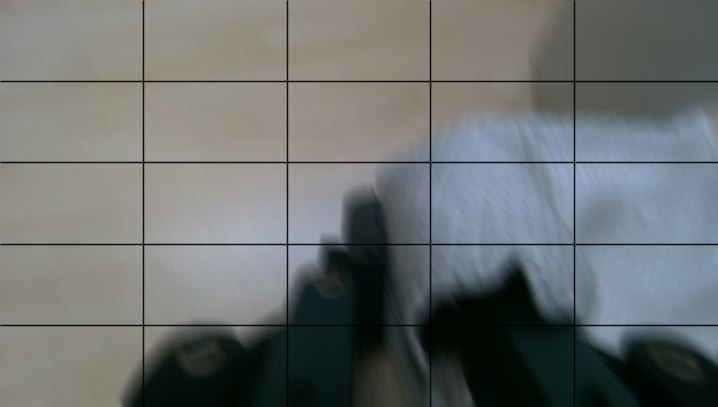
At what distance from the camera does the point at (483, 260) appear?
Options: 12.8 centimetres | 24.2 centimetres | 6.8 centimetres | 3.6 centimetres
6.8 centimetres
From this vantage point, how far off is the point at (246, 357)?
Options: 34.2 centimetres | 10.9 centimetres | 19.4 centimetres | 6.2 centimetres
6.2 centimetres
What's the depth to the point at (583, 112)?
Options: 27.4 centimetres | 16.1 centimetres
16.1 centimetres
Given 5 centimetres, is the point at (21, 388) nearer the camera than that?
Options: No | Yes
No
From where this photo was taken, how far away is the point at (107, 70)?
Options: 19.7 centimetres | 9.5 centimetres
19.7 centimetres
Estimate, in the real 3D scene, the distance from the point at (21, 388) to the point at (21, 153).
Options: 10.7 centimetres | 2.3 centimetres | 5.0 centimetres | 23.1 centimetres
10.7 centimetres
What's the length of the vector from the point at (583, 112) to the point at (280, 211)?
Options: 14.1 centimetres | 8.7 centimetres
14.1 centimetres
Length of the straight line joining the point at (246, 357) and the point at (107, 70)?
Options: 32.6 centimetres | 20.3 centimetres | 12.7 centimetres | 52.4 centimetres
20.3 centimetres
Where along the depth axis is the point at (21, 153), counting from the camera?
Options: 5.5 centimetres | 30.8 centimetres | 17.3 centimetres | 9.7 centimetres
17.3 centimetres
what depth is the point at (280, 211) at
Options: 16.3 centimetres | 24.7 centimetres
16.3 centimetres
